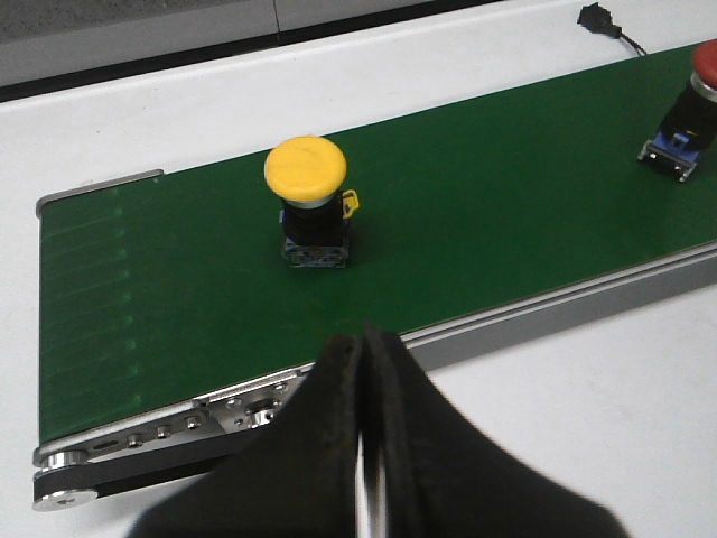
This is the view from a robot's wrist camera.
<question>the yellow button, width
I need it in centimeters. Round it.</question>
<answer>4</answer>
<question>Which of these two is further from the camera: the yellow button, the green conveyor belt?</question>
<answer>green conveyor belt</answer>
